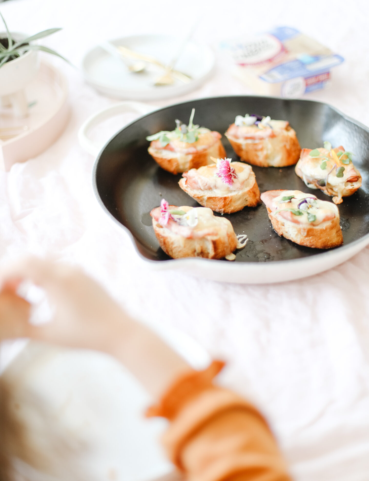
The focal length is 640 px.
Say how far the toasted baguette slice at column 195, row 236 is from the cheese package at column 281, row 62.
33.8 centimetres.
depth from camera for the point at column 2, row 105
78.8 centimetres.
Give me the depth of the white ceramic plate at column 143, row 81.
86.5 centimetres.
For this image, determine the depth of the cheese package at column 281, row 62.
82.5 centimetres.
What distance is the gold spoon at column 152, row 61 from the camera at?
87.6 centimetres.
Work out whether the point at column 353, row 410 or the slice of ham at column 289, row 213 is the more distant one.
The slice of ham at column 289, row 213.
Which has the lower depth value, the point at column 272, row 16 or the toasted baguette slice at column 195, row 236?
The toasted baguette slice at column 195, row 236.
